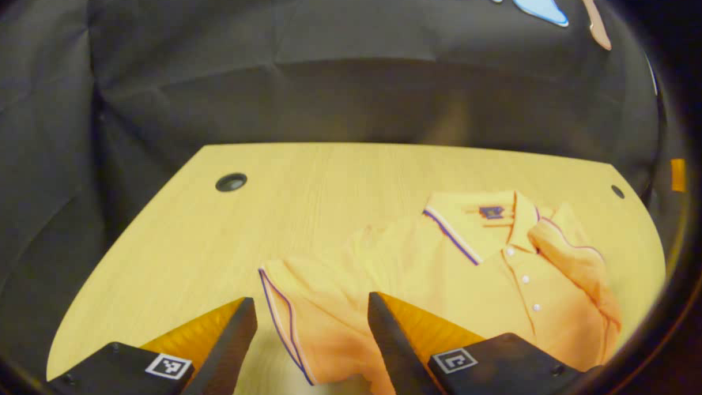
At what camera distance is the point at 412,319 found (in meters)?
0.117

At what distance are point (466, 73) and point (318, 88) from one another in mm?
305

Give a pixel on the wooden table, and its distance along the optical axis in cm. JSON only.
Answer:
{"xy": [309, 192], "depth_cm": 38.0}

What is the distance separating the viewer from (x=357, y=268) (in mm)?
270

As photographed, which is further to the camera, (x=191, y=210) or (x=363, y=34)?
(x=363, y=34)

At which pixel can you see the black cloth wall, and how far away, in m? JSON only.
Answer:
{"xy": [309, 73], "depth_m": 0.434}

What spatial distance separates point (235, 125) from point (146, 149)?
0.335 meters

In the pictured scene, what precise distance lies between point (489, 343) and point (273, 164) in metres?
0.441

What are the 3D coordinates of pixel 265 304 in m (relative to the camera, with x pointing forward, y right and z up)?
(0.227, -0.083, -0.126)

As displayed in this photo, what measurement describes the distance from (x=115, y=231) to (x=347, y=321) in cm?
85.5

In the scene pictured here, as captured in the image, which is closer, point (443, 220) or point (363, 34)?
point (443, 220)

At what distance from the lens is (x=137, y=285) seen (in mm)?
215

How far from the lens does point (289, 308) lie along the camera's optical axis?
22.6 centimetres

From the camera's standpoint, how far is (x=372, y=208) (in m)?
0.354

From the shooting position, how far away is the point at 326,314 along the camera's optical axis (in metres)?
0.222

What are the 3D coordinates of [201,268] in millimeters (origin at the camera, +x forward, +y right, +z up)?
(255, -176, -100)

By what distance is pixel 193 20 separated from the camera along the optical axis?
0.349m

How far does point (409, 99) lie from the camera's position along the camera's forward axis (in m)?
0.455

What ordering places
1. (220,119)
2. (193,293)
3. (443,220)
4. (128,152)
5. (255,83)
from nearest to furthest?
(193,293), (443,220), (255,83), (220,119), (128,152)
